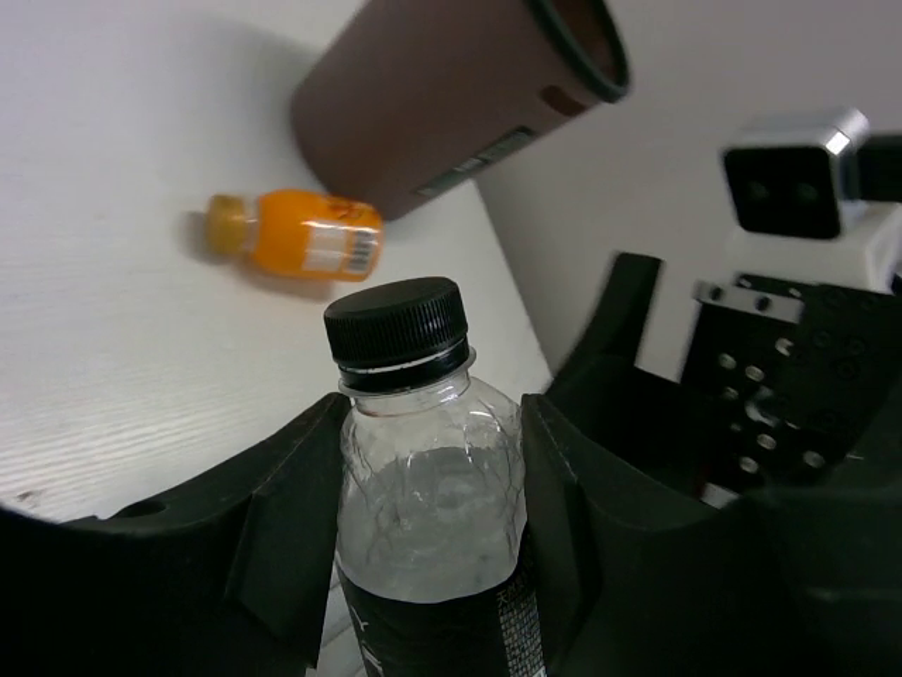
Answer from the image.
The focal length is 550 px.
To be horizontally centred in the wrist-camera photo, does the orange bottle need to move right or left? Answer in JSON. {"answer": "right"}
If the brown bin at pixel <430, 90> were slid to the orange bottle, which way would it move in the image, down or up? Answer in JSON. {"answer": "down"}
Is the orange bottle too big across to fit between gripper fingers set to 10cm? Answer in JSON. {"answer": false}
